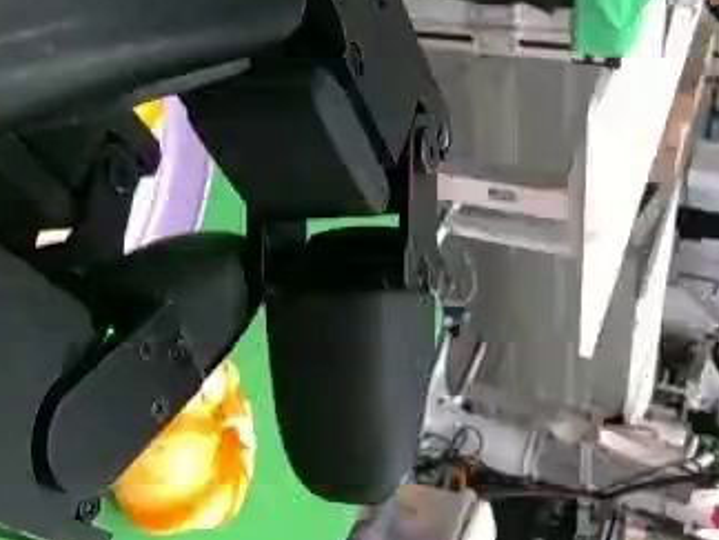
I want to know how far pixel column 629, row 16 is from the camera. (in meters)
around 1.08 meters

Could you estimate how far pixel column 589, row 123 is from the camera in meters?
around 1.21 meters

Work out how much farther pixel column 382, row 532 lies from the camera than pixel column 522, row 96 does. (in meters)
around 1.05 meters

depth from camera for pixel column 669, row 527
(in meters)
around 2.87 meters

